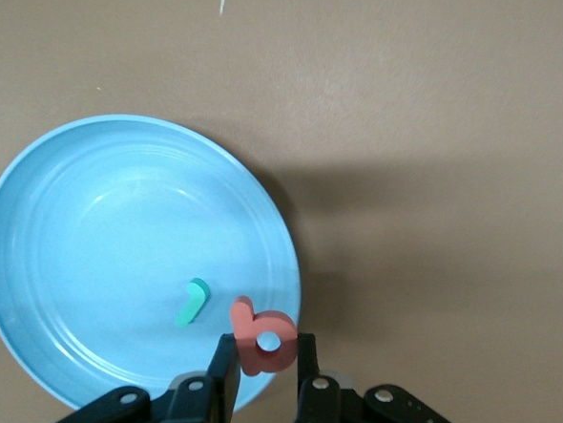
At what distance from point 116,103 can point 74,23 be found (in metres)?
0.05

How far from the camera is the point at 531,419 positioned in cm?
23.4

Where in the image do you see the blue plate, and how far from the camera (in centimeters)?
(96,229), 24.0 centimeters

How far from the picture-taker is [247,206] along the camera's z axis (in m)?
0.22

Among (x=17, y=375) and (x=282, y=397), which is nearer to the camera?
(x=282, y=397)

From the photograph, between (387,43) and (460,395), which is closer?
(387,43)

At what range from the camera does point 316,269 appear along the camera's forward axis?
23.3 centimetres

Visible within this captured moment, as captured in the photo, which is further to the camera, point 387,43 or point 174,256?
point 174,256

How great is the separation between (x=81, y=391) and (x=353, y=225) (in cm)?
21.0

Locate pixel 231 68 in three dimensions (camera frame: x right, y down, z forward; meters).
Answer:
(-0.029, -0.084, 0.217)

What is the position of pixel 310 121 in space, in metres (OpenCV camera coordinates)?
(0.017, -0.053, 0.217)

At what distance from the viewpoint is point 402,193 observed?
0.22 metres

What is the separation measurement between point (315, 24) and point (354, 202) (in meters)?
0.10

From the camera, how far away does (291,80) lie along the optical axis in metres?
0.21

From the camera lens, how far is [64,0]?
22.2cm

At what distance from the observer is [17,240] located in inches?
9.28

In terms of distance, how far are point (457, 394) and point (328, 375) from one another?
0.546ft

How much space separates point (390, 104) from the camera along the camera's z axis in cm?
21.1
